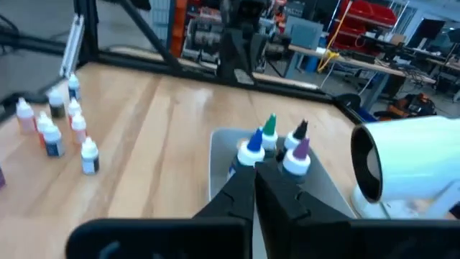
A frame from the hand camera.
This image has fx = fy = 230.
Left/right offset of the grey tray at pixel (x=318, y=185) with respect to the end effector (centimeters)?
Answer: right 9.0
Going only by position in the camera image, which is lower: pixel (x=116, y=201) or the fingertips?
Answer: pixel (x=116, y=201)
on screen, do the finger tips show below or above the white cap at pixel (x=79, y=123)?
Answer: below
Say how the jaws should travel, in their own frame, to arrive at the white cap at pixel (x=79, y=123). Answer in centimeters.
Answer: left 22.0, down 4.7, forward 20.5
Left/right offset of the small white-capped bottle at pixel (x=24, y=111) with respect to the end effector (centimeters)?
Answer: left 29.1
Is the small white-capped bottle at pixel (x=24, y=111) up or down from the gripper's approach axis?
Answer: down
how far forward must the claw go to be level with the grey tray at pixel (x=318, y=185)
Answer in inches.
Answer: 5.2
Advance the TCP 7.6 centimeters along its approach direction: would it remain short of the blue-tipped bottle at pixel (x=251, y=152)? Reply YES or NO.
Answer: YES
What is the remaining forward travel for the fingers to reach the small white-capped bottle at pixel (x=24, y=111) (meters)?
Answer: 0.206
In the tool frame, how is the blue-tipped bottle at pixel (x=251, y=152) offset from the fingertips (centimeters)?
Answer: right 1.1, down 5.2, forward 12.6
